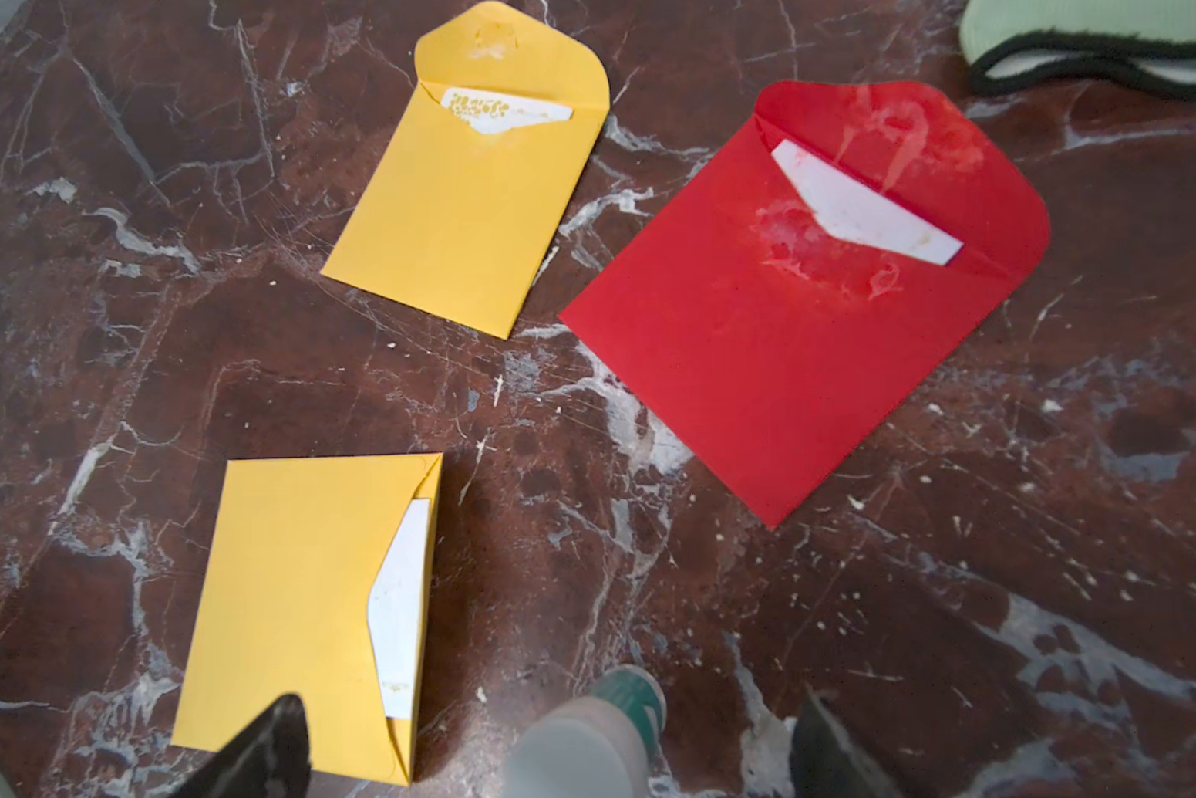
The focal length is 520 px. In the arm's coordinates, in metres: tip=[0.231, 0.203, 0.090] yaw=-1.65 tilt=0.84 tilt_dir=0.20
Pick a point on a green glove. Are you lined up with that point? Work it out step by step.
Green glove: pixel (1157, 21)
Going straight down, the gripper lands at: (618, 673)
Gap right in the picture ≈ 0.181 m
Gap up in the picture ≈ 0.186 m
Picture right, in the arm's axes = (cos(yaw), sin(yaw)) = (cos(-1.65), sin(-1.65)) = (-0.079, -0.997)
Picture up, in the arm's axes = (-sin(yaw), cos(yaw)) = (0.997, -0.079)
Move = gap right * picture right + gap up * picture up = 0.181 * (-0.079, -0.997) + 0.186 * (0.997, -0.079) = (0.171, -0.195) m
Target = tip + move = (0.231, 0.203) + (0.171, -0.195) = (0.402, 0.008) m
Length of the move = sqrt(0.171^2 + (-0.195)^2) = 0.259 m
Lined up (within 0.02 m)? 0.259 >= 0.02, so no
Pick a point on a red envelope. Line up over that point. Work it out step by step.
Red envelope: pixel (772, 330)
Going straight down, the gripper lands at: (618, 673)
Gap right in the picture ≈ 0.058 m
Gap up in the picture ≈ 0.106 m
Picture right, in the arm's axes = (cos(yaw), sin(yaw)) = (cos(-1.65), sin(-1.65)) = (-0.079, -0.997)
Picture up, in the arm's axes = (-sin(yaw), cos(yaw)) = (0.997, -0.079)
Move = gap right * picture right + gap up * picture up = 0.058 * (-0.079, -0.997) + 0.106 * (0.997, -0.079) = (0.101, -0.066) m
Target = tip + move = (0.231, 0.203) + (0.101, -0.066) = (0.332, 0.137) m
Length of the move = sqrt(0.101^2 + (-0.066)^2) = 0.121 m
Lined up before moving (within 0.02 m)? 0.121 >= 0.02, so no
